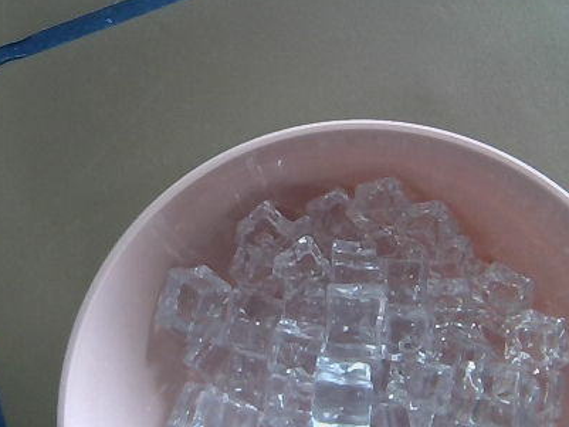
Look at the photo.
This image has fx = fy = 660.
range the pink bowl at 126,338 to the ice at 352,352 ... 9 centimetres.
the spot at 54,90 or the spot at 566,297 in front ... The spot at 566,297.
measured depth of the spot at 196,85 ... 32 centimetres.
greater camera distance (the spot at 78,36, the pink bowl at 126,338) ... The spot at 78,36.
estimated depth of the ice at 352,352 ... 27 centimetres.
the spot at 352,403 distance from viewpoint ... 26 centimetres.
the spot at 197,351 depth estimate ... 28 centimetres.
